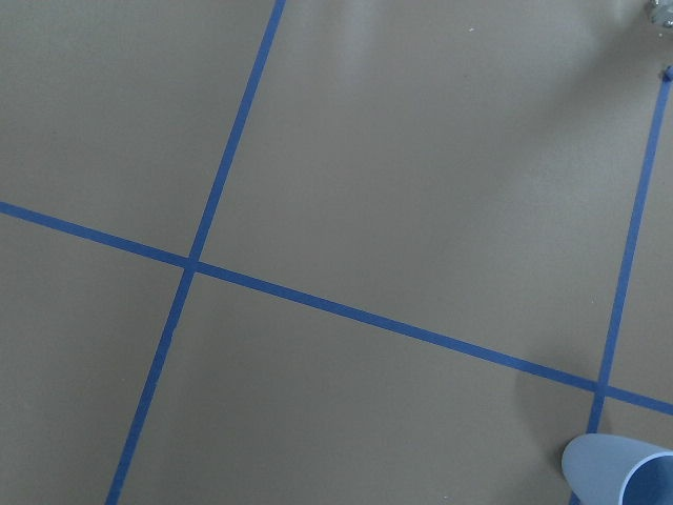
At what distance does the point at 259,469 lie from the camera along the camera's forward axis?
1.438 ft

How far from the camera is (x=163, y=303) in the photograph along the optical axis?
451mm

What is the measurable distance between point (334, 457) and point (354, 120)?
31.6 cm

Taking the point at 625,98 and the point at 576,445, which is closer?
the point at 576,445

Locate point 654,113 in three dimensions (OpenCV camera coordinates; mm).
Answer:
(320, -143, 491)

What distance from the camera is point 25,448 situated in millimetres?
432

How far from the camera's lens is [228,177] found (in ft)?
1.529

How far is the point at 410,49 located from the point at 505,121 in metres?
0.118

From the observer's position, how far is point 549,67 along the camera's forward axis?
1.612 feet

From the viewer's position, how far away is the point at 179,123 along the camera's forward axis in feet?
1.541

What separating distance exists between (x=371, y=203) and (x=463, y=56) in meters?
0.177

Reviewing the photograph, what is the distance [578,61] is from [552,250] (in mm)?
197

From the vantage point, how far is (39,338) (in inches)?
17.43

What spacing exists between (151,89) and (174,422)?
31.3 centimetres

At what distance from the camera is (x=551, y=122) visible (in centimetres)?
48.5

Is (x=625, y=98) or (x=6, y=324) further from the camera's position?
(x=625, y=98)

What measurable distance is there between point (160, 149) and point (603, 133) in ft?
1.424

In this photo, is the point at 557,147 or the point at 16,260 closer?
the point at 16,260

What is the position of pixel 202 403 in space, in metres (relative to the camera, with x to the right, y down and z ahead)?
(-0.122, 0.134, 0.442)

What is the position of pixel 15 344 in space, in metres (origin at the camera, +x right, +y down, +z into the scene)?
(-0.291, 0.081, 0.441)

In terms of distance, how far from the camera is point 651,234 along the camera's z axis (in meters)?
0.477
